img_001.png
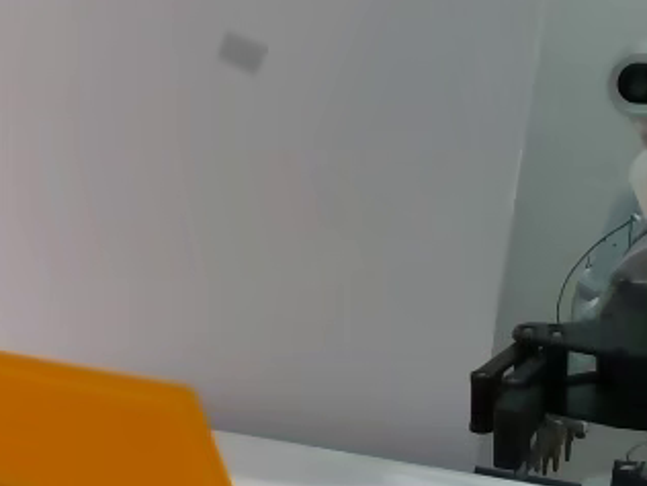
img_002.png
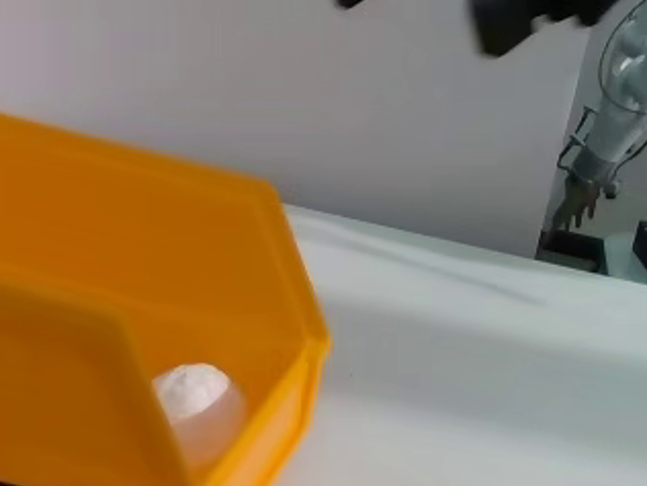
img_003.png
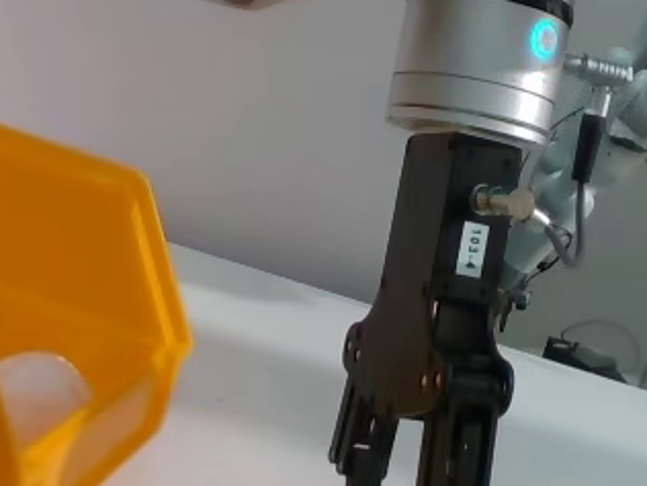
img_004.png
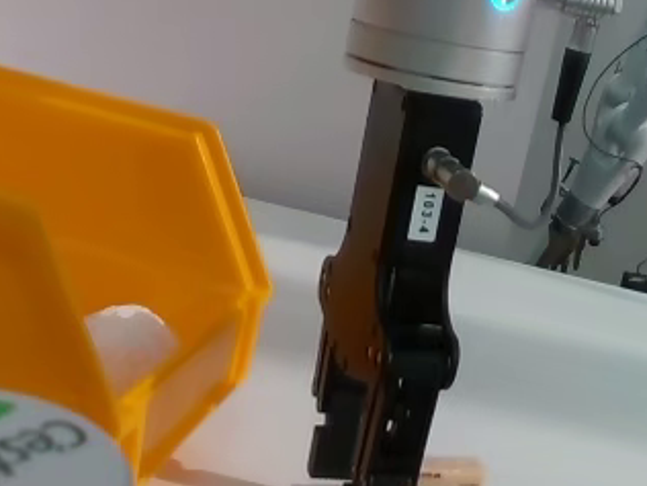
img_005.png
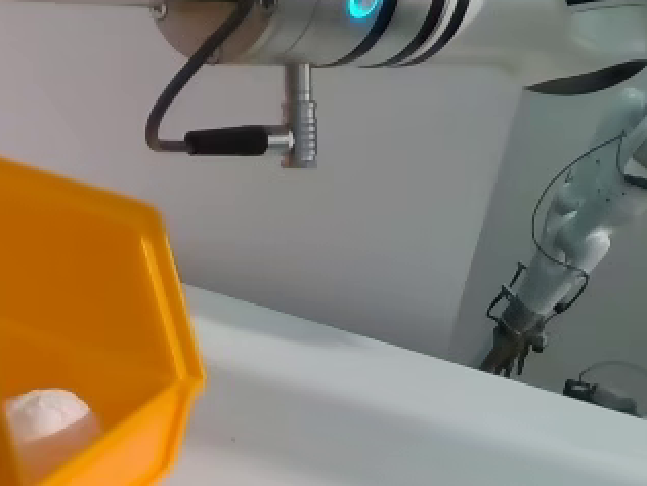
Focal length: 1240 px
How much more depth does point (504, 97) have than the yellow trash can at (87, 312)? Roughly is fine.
31 centimetres
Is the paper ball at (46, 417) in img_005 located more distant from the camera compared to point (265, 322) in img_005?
no
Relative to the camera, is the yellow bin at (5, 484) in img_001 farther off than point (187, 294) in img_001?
no
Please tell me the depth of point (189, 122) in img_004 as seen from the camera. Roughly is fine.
49 centimetres
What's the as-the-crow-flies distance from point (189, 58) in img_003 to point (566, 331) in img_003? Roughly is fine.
182 centimetres
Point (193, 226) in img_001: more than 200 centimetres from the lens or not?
no
